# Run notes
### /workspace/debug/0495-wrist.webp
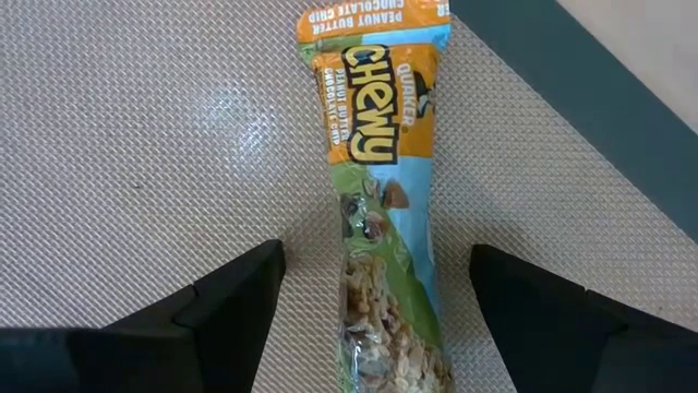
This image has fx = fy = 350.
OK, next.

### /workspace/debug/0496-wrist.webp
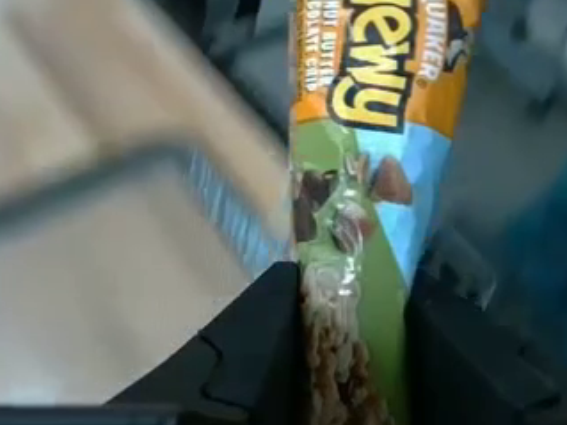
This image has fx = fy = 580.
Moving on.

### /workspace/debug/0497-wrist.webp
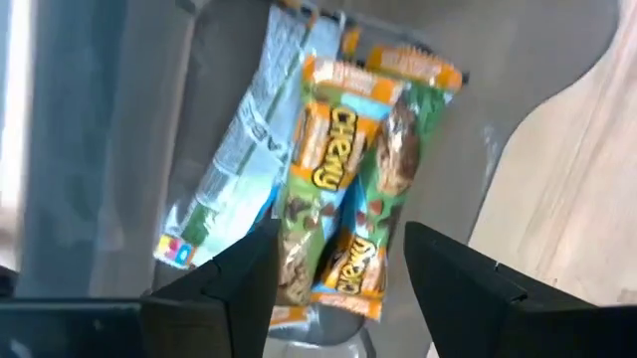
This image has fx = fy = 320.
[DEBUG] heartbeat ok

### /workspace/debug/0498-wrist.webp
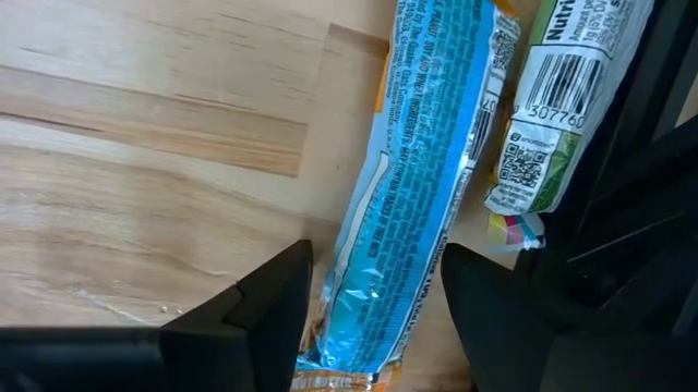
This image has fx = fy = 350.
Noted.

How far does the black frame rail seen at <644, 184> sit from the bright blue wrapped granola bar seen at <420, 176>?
7.3 centimeters
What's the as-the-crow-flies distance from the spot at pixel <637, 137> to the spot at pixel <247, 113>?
11.9 centimeters
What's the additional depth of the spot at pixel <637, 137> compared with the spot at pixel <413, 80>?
2.4 centimeters
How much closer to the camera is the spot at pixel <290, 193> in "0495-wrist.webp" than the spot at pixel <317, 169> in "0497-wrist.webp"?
2.3 centimeters
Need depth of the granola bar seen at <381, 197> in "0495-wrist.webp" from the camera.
9.5 centimeters
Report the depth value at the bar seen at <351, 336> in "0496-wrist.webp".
9.3 centimeters
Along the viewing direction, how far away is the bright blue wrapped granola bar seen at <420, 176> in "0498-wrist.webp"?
8.9 centimeters
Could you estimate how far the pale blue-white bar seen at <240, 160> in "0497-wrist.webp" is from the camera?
15.1 centimeters
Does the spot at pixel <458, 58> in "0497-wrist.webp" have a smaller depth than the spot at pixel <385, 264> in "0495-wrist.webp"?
no
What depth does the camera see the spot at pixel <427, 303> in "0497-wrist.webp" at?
8.8 centimeters
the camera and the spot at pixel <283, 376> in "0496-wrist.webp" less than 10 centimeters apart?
yes
